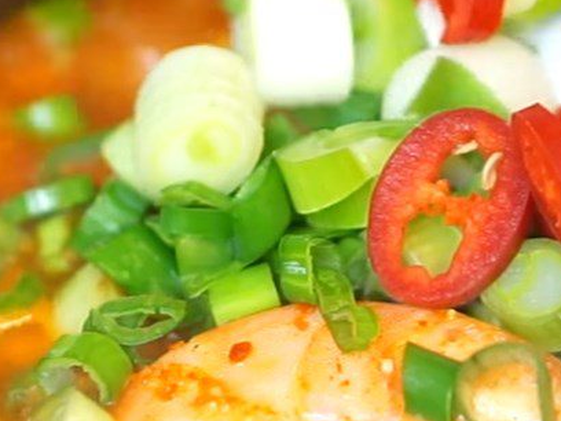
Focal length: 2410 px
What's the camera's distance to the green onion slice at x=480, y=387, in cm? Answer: 24.0 centimeters
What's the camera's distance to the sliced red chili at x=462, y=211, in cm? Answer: 24.4 centimeters
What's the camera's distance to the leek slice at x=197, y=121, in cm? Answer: 25.9 centimeters
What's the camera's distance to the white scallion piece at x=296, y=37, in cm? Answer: 27.2 centimeters
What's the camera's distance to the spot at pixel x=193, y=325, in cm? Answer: 25.8 centimeters
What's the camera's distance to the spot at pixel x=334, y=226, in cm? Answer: 25.5 centimeters
